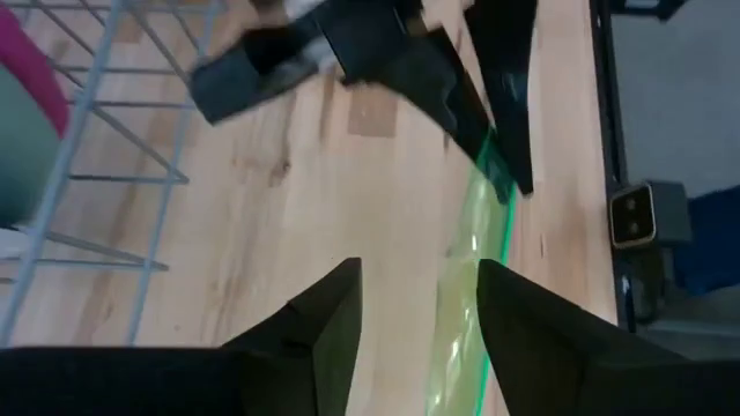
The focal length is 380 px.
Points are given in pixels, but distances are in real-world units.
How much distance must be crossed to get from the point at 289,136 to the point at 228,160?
5.8 centimetres

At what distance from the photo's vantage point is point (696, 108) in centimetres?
111.9

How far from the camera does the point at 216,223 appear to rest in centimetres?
31.6

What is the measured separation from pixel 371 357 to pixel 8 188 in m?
0.240

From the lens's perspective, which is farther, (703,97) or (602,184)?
(703,97)

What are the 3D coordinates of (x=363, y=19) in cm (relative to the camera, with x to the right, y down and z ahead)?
(-0.3, -6.2, 12.0)

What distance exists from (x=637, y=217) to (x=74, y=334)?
1.446ft

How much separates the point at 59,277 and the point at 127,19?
0.264 meters

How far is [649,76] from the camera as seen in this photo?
1.153 m

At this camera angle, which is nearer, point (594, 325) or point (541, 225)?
point (594, 325)

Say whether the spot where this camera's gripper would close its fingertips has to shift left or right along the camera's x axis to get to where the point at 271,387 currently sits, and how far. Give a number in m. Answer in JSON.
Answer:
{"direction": "left", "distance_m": 0.021}

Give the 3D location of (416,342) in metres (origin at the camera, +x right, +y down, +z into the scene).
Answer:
(0.033, 0.100, 0.285)

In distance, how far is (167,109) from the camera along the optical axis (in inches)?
13.75

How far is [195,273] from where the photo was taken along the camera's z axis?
303 millimetres

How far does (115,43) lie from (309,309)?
432mm

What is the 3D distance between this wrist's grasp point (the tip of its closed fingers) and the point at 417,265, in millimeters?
197

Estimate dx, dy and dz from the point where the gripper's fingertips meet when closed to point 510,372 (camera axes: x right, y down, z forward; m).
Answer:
(0.019, 0.016, -0.029)

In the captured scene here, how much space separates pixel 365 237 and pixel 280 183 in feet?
0.293

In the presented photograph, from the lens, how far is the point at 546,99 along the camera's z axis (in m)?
0.347

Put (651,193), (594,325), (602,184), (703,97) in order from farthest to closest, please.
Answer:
1. (703,97)
2. (602,184)
3. (651,193)
4. (594,325)

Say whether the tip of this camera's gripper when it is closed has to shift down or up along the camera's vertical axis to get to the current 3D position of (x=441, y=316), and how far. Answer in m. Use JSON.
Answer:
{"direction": "down", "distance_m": 0.062}

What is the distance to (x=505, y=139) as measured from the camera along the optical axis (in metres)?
0.134

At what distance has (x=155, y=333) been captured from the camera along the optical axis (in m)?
0.290

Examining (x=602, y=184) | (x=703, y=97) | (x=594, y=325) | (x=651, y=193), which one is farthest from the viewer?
(x=703, y=97)

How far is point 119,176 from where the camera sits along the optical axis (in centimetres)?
33.0

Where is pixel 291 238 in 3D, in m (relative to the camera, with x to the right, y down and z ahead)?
(-0.067, 0.022, 0.311)
